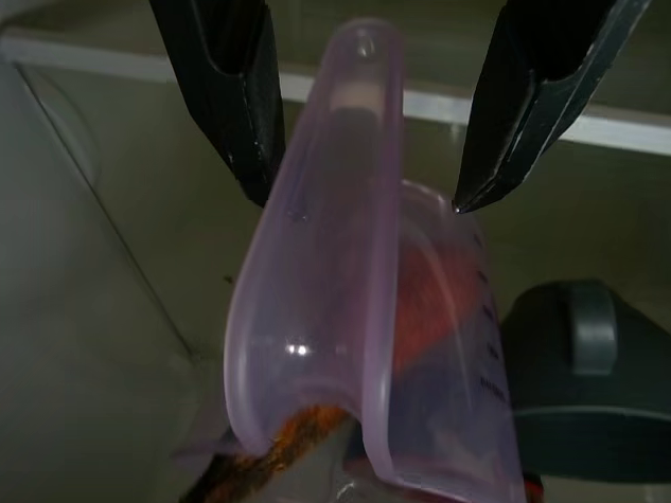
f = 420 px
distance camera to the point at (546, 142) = 3.0 inches
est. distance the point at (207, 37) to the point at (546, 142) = 2.4 inches
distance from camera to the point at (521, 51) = 2.8 inches
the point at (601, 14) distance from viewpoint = 2.3 inches
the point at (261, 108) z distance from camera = 3.1 inches
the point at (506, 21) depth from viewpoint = 3.0 inches
